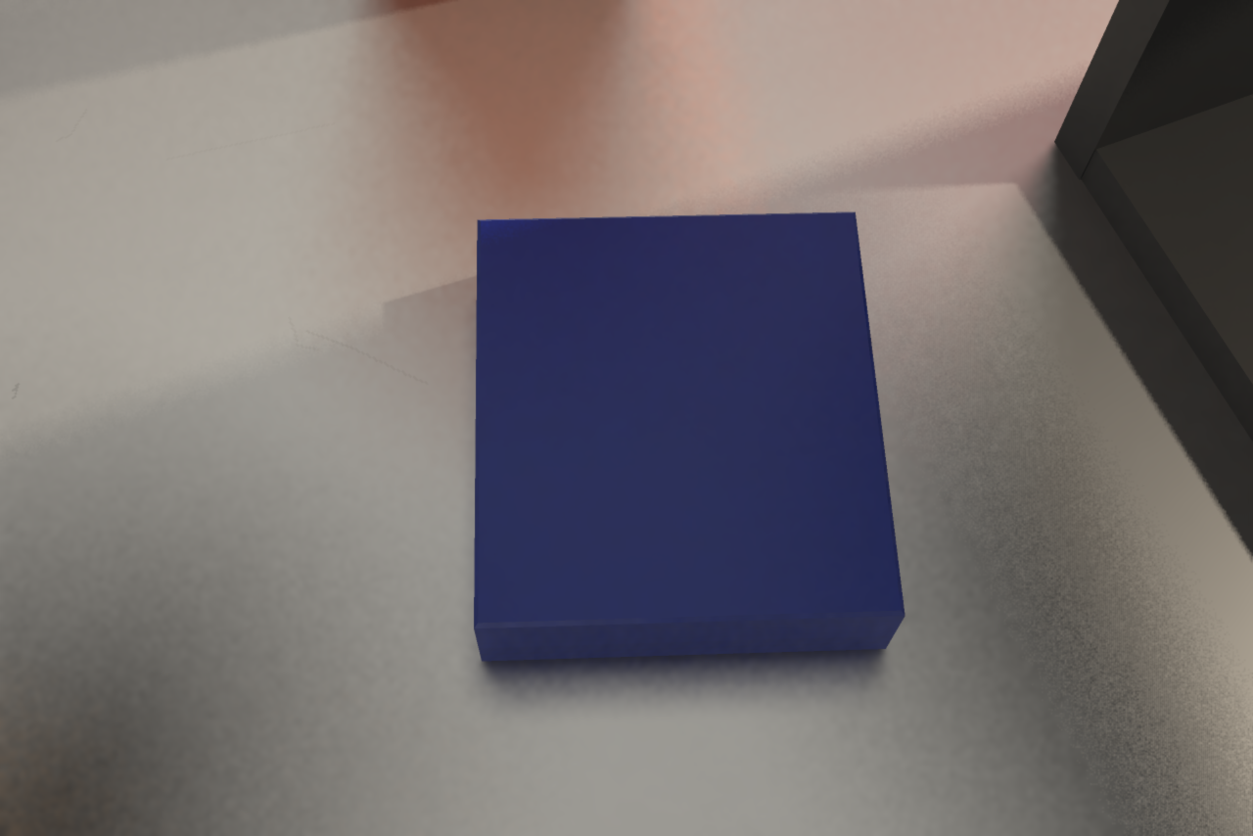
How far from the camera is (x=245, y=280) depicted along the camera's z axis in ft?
1.069

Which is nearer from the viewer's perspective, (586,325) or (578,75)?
(586,325)

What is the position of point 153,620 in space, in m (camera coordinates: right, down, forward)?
(-0.093, 0.040, 0.292)

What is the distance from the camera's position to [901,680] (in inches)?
11.39

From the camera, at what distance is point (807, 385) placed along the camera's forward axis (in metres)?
0.292

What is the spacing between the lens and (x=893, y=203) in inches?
13.30

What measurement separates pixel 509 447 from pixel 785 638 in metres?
0.064

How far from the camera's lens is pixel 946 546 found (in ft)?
0.990

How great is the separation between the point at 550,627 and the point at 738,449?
0.163 feet

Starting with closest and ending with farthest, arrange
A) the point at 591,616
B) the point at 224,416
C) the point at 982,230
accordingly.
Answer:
the point at 591,616
the point at 224,416
the point at 982,230

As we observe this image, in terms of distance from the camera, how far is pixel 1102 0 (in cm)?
36.5

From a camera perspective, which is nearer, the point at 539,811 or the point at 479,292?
the point at 539,811

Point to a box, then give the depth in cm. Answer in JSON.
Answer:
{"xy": [678, 440], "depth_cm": 28.7}

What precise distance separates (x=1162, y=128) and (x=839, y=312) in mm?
95

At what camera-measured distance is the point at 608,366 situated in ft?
0.962

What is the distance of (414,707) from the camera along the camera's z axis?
28.5 cm

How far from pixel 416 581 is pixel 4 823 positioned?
0.285ft

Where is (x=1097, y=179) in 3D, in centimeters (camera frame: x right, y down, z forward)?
(10.6, -5.3, 33.5)
